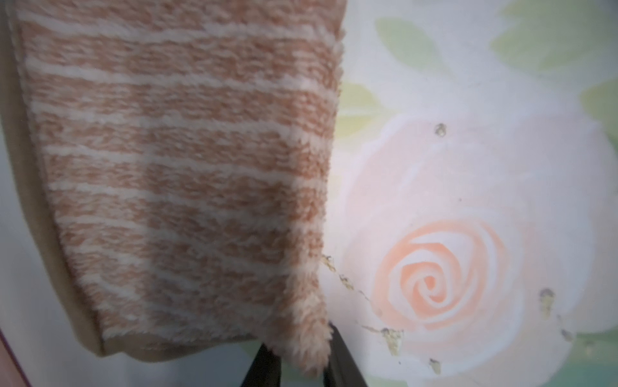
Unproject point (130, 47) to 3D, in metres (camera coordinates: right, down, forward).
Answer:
(-0.055, -0.046, 0.069)

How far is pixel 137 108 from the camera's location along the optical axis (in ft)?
0.24

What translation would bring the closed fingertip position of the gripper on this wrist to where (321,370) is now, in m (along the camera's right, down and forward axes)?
(0.006, 0.003, -0.023)

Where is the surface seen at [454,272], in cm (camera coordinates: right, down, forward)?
(5.6, 2.5, 8.1)

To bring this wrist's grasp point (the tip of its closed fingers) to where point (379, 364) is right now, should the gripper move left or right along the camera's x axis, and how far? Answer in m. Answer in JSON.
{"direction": "right", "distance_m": 0.033}

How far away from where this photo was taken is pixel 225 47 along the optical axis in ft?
0.21

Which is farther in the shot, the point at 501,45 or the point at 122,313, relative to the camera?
the point at 122,313

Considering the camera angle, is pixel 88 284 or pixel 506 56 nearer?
pixel 506 56

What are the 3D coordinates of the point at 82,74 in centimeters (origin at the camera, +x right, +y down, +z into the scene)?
(-7.4, -4.0, 7.2)

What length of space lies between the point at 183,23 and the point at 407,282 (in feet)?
0.37

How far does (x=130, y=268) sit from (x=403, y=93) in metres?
0.12

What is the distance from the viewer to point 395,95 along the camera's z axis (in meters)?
0.07

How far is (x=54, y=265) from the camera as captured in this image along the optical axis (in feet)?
0.29

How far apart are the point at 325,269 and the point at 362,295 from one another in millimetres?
19

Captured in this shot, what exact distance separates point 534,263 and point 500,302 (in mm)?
18

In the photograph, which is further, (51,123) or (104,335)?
(104,335)

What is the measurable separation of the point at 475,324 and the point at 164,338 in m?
0.13

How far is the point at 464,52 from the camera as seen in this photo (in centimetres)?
6.6

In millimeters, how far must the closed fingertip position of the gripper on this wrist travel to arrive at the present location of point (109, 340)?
89

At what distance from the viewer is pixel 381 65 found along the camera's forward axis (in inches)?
2.78

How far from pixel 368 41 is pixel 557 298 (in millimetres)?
107

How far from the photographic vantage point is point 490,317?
0.271 feet

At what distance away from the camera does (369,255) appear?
0.277 feet

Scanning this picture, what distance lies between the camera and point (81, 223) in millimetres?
82
